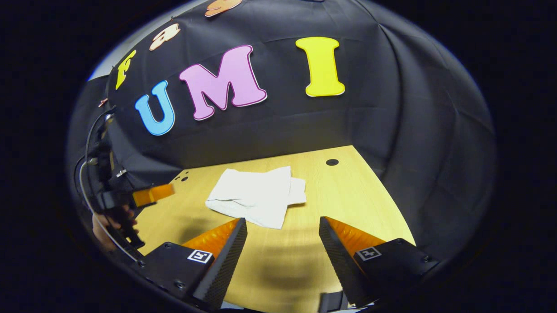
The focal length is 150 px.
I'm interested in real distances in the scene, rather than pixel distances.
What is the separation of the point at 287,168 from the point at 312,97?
1.090 ft

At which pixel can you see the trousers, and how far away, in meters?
[254,196], 0.459 meters

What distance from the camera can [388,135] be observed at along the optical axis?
1.702 ft

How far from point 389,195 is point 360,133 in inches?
14.70

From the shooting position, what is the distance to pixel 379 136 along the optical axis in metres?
0.54

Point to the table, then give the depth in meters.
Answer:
(347, 195), 0.377 meters

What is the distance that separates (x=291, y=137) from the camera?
25.23 inches

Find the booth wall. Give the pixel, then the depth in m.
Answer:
(397, 128), 0.473 m

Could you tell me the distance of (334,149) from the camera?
2.101 feet

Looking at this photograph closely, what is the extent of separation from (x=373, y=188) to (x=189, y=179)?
2.971ft

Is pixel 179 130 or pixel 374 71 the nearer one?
pixel 374 71

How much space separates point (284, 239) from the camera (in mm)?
305

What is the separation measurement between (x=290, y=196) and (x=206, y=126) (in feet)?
1.73

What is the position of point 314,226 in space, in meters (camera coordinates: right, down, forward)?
(0.090, 0.201, 0.318)

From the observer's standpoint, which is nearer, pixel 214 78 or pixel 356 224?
pixel 356 224

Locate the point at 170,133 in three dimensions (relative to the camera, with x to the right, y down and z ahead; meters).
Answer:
(-0.621, -0.155, 0.653)

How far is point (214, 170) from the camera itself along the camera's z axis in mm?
755

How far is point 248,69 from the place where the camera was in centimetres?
45.3

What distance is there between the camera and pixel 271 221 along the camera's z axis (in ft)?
1.19

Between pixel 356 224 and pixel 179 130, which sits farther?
pixel 179 130
